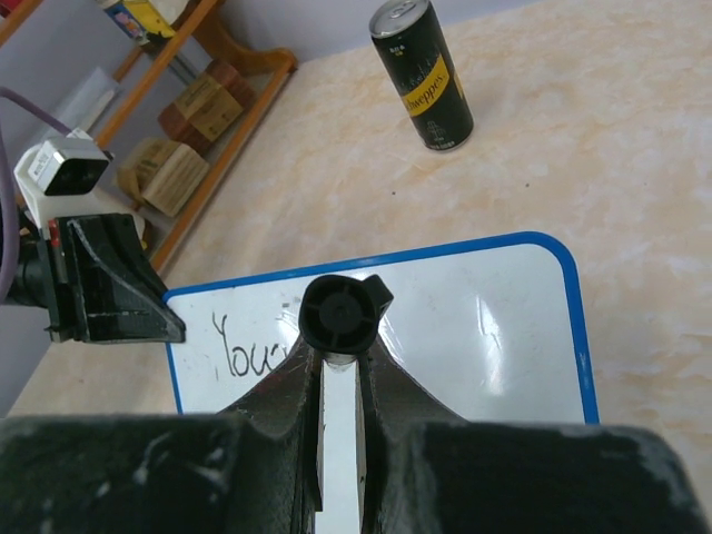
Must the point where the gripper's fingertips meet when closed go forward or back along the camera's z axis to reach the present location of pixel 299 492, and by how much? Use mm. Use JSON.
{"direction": "back", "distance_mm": 82}

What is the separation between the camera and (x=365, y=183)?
0.503 meters

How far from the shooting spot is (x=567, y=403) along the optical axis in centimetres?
19.9

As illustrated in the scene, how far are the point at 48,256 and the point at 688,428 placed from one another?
1.470 feet

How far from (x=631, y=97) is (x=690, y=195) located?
120mm

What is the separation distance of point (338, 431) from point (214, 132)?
575 mm

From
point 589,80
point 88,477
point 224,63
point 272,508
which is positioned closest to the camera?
point 88,477

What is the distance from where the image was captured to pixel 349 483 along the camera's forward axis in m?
0.269

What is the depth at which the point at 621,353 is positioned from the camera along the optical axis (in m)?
0.291

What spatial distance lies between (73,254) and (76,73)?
53.4 cm

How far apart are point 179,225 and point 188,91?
246 mm

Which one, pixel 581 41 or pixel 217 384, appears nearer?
pixel 217 384

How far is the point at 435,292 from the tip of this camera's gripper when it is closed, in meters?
0.091

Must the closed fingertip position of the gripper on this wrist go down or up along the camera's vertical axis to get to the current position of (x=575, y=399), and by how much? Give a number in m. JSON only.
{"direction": "down", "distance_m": 0.039}

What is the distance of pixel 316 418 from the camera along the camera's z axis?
0.309ft

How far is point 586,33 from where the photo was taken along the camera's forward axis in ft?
1.477

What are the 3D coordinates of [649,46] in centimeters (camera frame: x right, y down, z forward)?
(27.5, -21.0, 40.4)

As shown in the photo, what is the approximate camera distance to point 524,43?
48.9cm

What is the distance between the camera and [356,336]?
80 millimetres

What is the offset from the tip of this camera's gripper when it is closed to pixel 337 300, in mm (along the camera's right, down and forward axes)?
(0, -15, -71)

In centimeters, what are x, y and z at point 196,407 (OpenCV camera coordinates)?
(-12.4, 10.6, 33.6)

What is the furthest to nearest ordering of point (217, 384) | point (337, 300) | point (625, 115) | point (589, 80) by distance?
1. point (589, 80)
2. point (625, 115)
3. point (217, 384)
4. point (337, 300)

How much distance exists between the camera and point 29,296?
1.161ft

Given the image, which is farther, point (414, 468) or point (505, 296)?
point (505, 296)

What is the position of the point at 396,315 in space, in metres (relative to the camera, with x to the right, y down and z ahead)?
(0.022, 0.025, 0.240)

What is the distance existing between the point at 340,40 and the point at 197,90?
0.243 meters

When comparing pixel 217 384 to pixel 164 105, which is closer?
pixel 217 384
